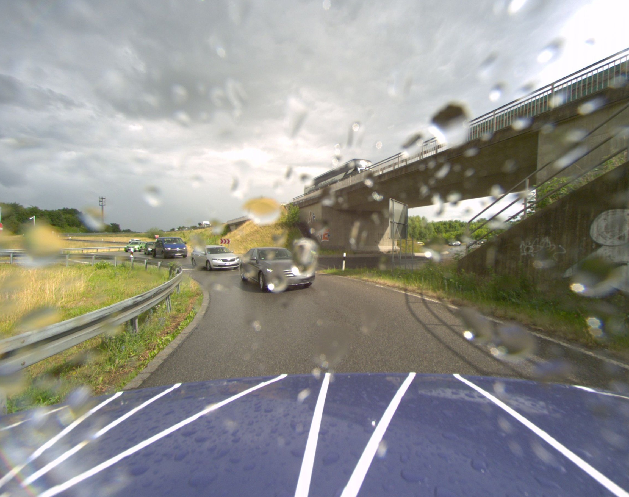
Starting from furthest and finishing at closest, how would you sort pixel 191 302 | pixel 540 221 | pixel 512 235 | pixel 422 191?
pixel 422 191 > pixel 191 302 > pixel 512 235 > pixel 540 221

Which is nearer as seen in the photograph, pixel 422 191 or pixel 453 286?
pixel 453 286

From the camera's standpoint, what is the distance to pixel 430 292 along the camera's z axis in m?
7.59

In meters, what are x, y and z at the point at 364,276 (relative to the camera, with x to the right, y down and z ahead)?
(2.41, 1.32, 11.60)

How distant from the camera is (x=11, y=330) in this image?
18.8 feet

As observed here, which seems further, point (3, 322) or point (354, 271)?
point (354, 271)

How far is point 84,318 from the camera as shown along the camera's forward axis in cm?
662

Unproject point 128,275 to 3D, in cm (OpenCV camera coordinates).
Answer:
(-997, 145, 1416)

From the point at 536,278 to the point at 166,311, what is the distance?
8993mm

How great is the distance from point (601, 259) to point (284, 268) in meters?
7.72

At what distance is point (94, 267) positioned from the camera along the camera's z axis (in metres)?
17.2

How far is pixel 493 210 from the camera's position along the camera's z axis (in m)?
7.43

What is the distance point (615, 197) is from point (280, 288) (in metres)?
8.11

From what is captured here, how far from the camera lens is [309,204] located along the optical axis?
103 ft

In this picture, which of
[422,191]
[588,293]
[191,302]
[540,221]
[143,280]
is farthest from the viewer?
[422,191]

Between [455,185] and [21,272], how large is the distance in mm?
26125

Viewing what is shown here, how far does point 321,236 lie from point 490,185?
17.3 metres

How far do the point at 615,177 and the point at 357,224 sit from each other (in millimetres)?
26390

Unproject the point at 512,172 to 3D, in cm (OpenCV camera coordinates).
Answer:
(1000, -385, 1201)

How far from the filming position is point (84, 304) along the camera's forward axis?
324 inches

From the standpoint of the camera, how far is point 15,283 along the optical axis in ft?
40.5

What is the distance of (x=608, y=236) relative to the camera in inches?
181
